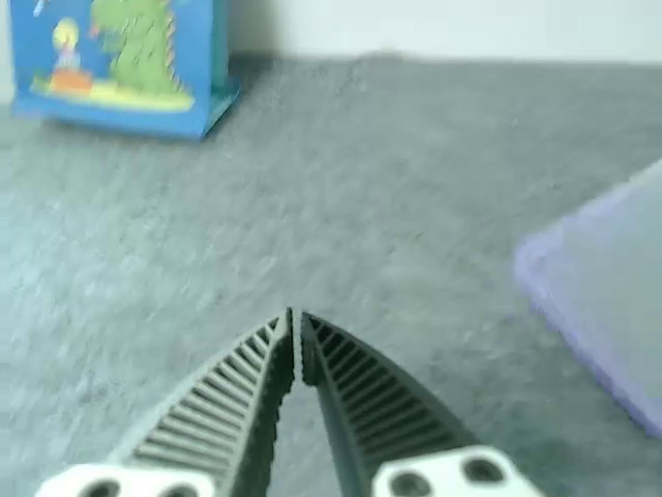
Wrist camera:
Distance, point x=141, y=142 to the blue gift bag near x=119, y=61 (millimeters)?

68 mm.

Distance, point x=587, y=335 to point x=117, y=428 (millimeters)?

257 mm.

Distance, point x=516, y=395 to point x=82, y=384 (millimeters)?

237 mm.

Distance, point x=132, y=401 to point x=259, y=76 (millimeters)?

327 mm.

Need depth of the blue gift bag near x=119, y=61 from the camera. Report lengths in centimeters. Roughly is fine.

40 cm.

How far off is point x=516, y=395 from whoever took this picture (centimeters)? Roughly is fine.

24 cm.

